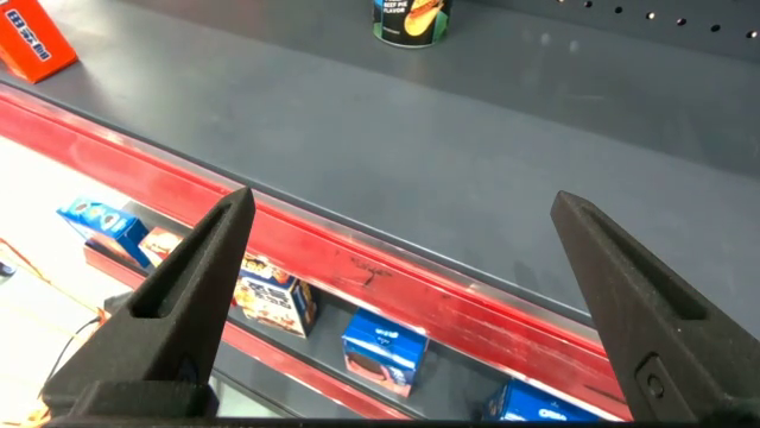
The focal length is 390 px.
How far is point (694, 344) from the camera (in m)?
0.070
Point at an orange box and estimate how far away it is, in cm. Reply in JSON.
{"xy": [38, 52], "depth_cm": 30.0}
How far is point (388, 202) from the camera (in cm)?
25.1
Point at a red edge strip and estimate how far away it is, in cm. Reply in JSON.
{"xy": [505, 338], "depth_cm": 22.1}
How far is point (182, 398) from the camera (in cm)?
6.1
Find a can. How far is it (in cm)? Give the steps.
Position in the image: (410, 19)
Endpoints: (374, 23), (447, 23)
Apparent size = 447 - 374 = 73 px
True size ≈ 6.6 cm
Distance = focal length * true size / apparent size = 390 * 6.6 / 73 = 35.3 cm
